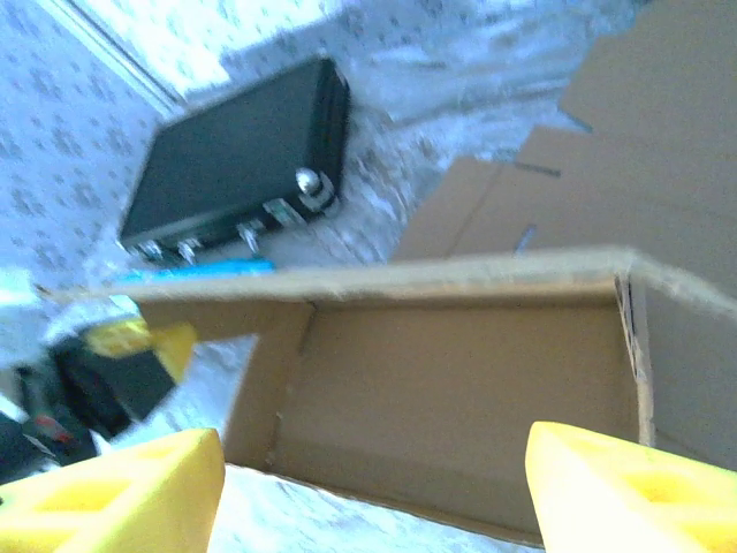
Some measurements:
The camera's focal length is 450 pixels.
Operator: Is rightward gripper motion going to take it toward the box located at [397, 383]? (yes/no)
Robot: yes
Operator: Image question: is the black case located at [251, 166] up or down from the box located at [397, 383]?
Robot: up
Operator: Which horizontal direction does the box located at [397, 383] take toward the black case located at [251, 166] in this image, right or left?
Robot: left
